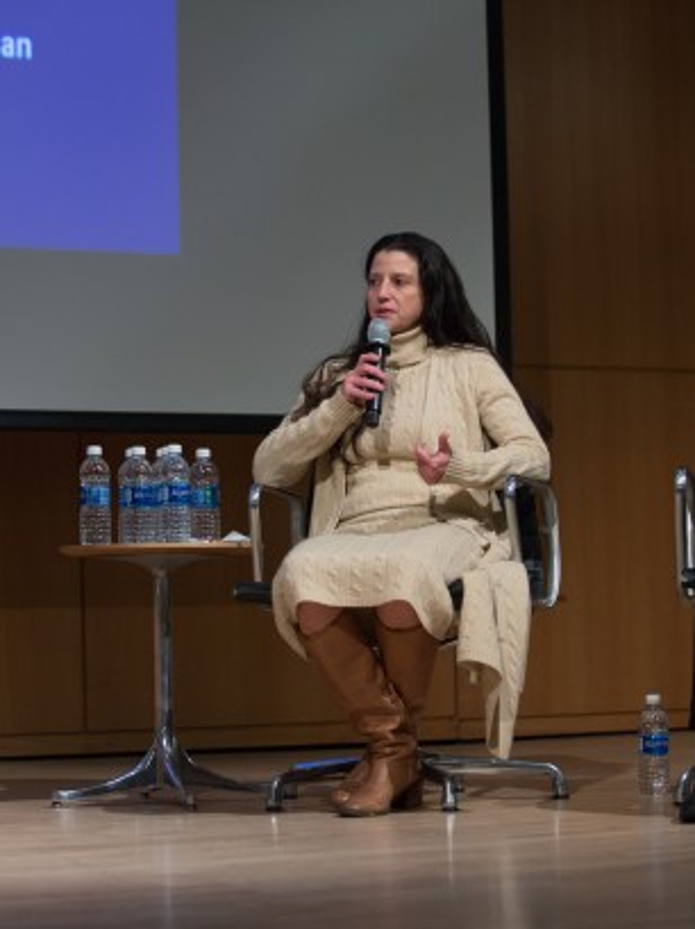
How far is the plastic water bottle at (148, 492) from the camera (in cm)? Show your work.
Opposite edges: (144, 452), (144, 543)
Physical size ≈ 21.0 cm
Size in pixels = 543 − 452 = 91 px
Focal length ≈ 1910 px
Distance = focal length × physical size / size in pixels = 1910 × 21.0 / 91 = 440.8 cm
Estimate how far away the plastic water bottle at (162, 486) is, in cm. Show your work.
Opposite edges: (165, 444), (160, 541)
Physical size ≈ 22.2 cm
Size in pixels = √((165 − 160)² + (541 − 444)²) = 97 px
Distance = focal length × physical size / size in pixels = 1910 × 22.2 / 97 = 437.1 cm
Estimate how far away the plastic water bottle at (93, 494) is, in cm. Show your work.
Opposite edges: (95, 444), (95, 545)
Physical size ≈ 23.1 cm
Size in pixels = 545 − 444 = 101 px
Distance = focal length × physical size / size in pixels = 1910 × 23.1 / 101 = 436.8 cm
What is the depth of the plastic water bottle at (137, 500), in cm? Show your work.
Opposite edges: (134, 445), (134, 543)
Physical size ≈ 22.8 cm
Size in pixels = 543 − 445 = 98 px
Distance = focal length × physical size / size in pixels = 1910 × 22.8 / 98 = 444.4 cm
